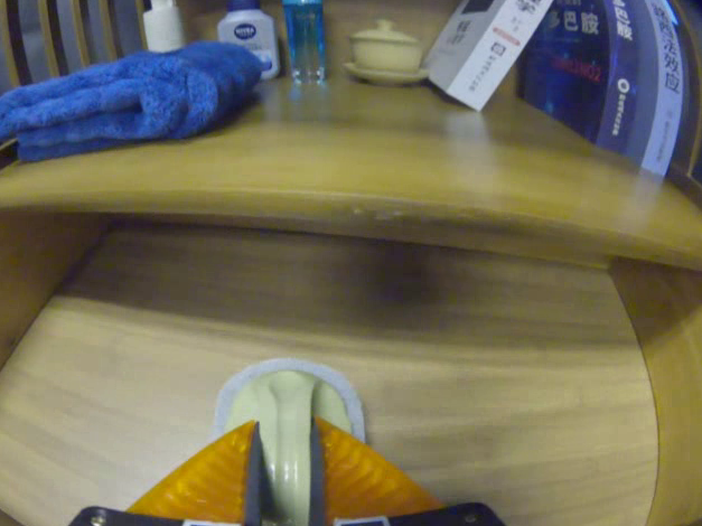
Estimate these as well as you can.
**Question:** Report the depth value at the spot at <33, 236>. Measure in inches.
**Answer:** 8.1

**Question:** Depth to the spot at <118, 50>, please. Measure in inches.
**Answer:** 11.1

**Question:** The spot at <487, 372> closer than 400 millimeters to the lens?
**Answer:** yep

